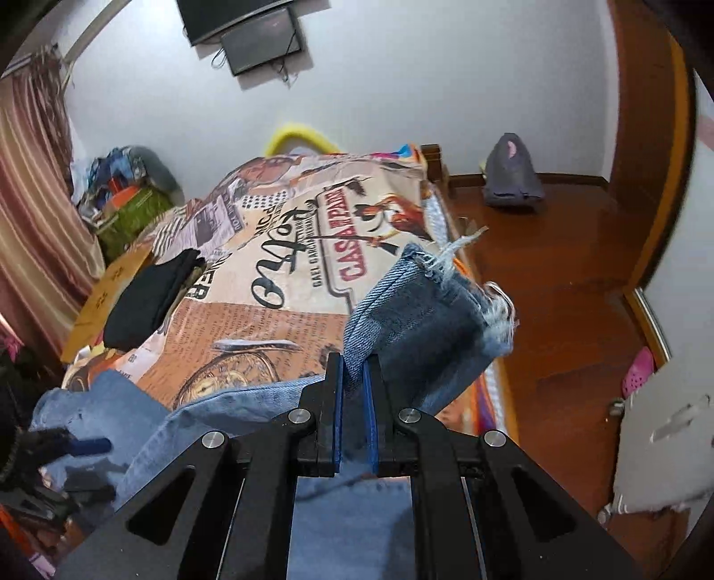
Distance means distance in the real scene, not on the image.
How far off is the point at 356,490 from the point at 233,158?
172.3cm

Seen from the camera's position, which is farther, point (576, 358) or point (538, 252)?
point (538, 252)

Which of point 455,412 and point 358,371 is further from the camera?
point 455,412

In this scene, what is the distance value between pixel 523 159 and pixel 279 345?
1.471m

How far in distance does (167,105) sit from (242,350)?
1721 millimetres

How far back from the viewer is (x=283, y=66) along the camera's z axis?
101.1 cm

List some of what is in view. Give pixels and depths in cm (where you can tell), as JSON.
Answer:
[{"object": "pink shoe", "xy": [638, 374]}, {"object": "wooden board", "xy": [111, 285], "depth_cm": 74.5}, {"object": "grey bag", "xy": [512, 178], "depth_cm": 109.8}, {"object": "jeans", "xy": [428, 321], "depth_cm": 12.3}, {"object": "folded black garment", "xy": [151, 299], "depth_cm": 43.9}]

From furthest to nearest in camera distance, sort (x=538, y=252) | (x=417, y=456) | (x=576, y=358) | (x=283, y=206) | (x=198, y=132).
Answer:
(x=198, y=132)
(x=538, y=252)
(x=576, y=358)
(x=283, y=206)
(x=417, y=456)

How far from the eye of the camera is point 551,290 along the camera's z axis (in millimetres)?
865

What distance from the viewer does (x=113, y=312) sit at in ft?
1.533

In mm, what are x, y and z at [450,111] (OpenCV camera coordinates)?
(548, -985, 1158)

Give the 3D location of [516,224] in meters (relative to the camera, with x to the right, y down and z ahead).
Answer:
(0.825, -0.351, 1.143)

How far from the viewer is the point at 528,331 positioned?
0.792m

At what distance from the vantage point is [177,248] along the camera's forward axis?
66.0 cm

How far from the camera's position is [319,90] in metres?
1.128

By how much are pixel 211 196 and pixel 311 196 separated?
392mm

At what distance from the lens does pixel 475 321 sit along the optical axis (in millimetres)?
122

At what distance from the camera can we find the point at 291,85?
3.616 feet
